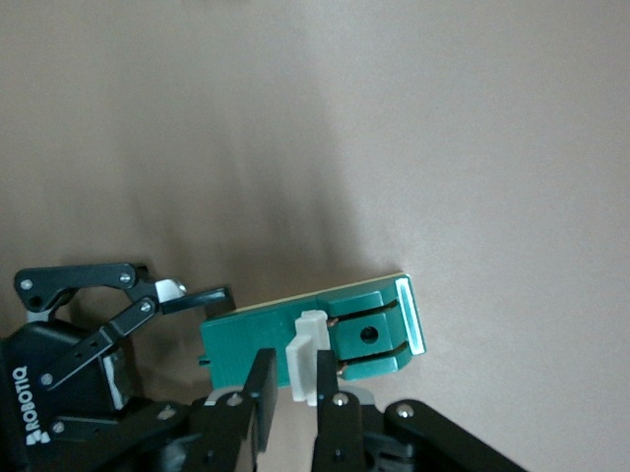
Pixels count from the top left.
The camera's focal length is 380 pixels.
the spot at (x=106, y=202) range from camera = 243 mm
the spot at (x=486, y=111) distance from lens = 229 mm
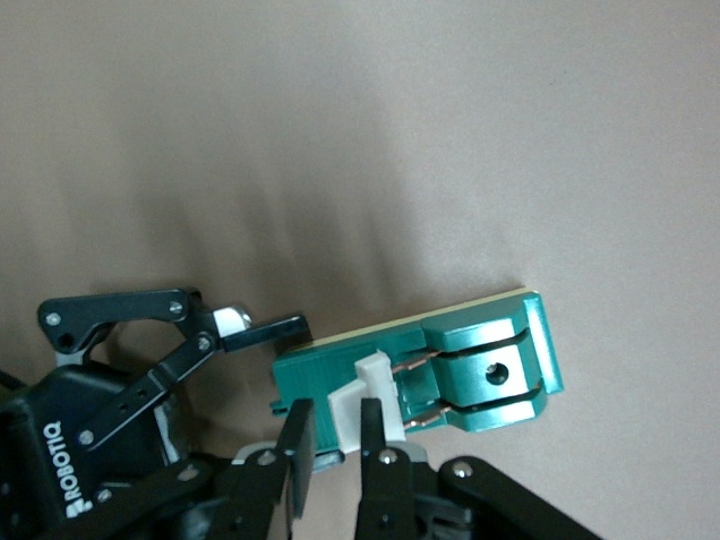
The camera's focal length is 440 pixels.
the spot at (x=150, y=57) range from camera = 219 mm
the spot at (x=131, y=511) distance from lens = 96 mm
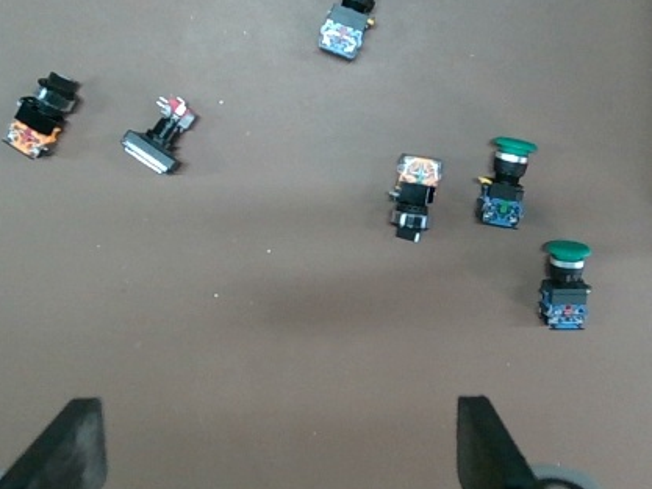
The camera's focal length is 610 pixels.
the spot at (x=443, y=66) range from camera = 539 mm
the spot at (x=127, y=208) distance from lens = 571 mm
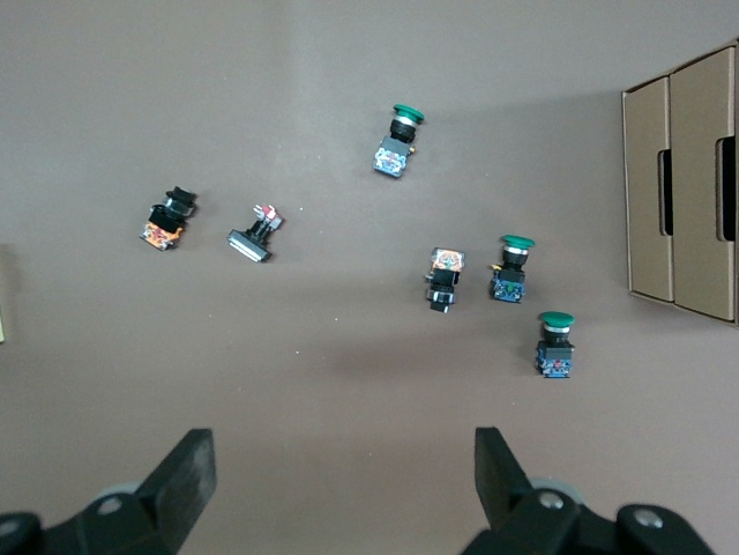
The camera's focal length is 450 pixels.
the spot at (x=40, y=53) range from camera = 536 mm
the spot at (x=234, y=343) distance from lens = 585 mm
